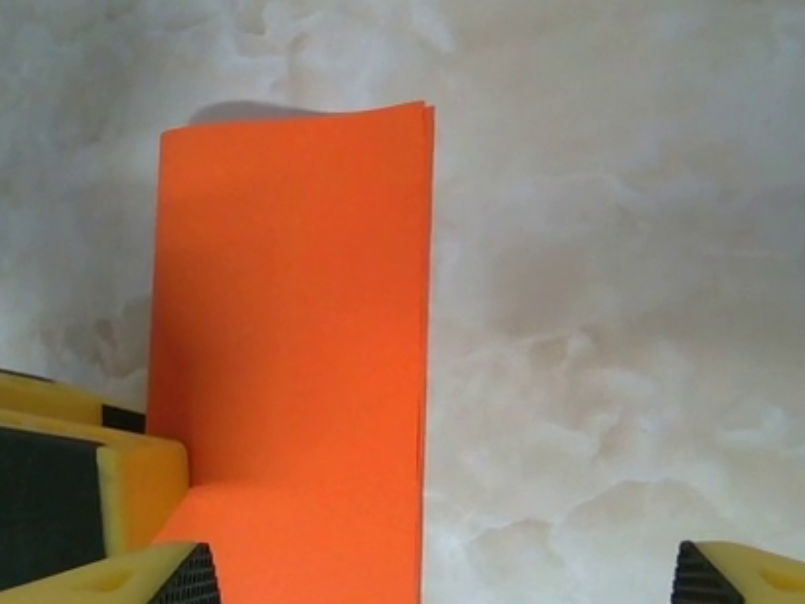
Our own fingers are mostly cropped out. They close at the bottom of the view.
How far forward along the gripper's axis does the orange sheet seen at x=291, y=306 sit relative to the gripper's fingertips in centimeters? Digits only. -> 12.4
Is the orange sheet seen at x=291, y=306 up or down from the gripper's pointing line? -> down
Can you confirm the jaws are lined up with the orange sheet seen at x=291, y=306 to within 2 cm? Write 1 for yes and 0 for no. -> 0
